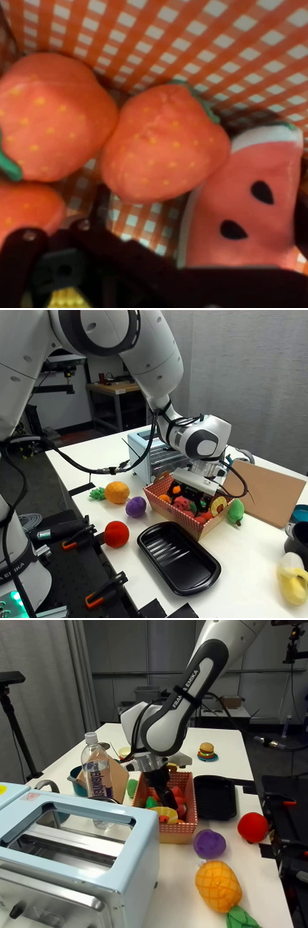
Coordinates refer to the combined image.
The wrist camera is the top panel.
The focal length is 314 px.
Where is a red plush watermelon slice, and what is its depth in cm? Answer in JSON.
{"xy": [239, 200], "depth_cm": 13.7}
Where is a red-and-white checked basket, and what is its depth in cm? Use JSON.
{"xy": [286, 64], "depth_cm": 11.0}
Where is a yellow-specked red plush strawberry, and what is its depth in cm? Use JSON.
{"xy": [165, 143], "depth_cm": 13.1}
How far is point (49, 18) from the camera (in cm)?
12.8
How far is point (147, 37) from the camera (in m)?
0.12
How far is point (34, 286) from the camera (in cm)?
10.2
